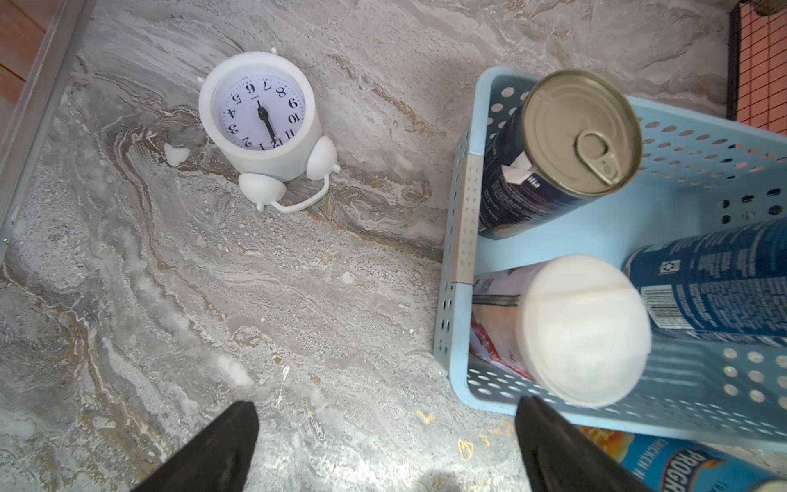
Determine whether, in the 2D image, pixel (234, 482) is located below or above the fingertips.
Below

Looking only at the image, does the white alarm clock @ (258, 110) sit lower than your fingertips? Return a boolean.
False

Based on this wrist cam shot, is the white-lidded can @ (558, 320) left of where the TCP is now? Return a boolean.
False

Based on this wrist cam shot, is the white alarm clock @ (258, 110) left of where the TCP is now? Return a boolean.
True

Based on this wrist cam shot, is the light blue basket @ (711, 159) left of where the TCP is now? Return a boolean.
False

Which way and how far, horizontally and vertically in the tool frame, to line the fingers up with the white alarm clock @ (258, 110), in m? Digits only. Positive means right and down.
(-0.100, -0.083)

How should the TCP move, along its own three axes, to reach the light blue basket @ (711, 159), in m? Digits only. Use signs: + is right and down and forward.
(0.276, -0.048, 0.179)

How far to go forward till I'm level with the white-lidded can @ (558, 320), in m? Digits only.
0.036

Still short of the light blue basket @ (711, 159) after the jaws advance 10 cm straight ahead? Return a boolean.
True

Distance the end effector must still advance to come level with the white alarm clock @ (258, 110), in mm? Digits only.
177

